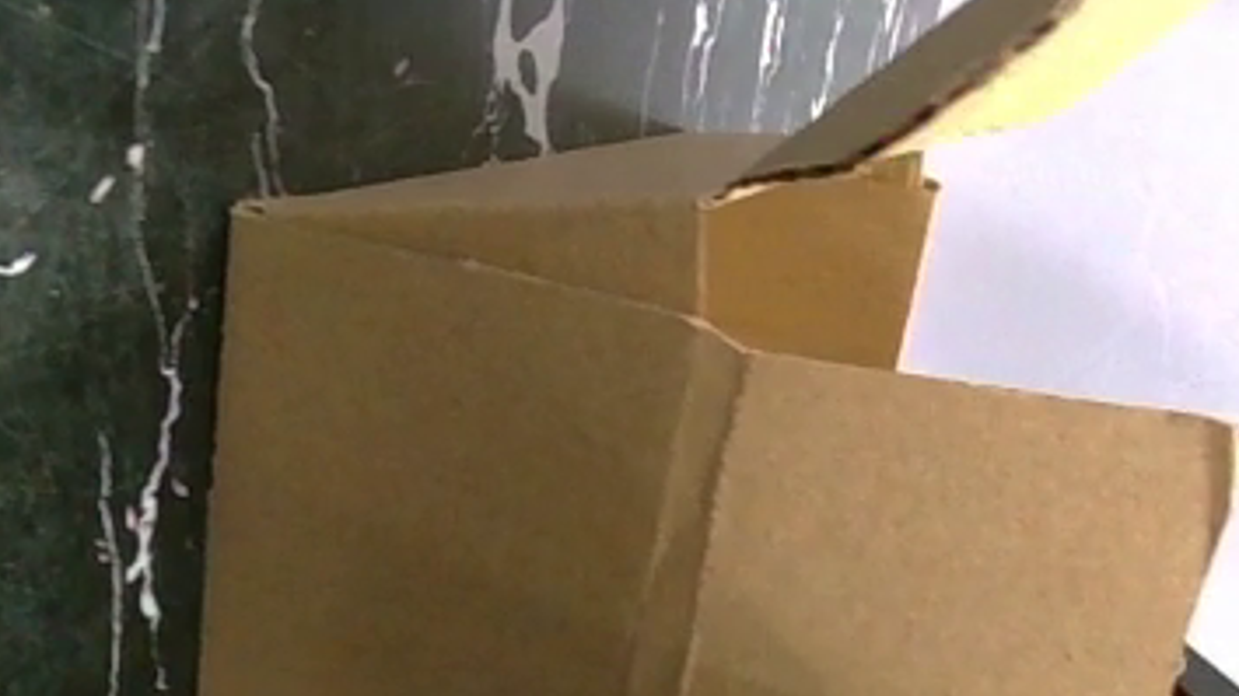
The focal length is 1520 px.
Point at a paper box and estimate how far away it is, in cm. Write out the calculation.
Location: (624, 540)
Edges: (274, 202), (1235, 469)
Apparent size = √((1235 - 274)² + (469 - 202)²) = 997 px
True size ≈ 9.7 cm
Depth = focal length · true size / apparent size = 1520 · 9.7 / 997 = 14.8 cm
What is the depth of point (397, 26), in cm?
17.8
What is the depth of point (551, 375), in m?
0.145
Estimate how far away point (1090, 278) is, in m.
0.703
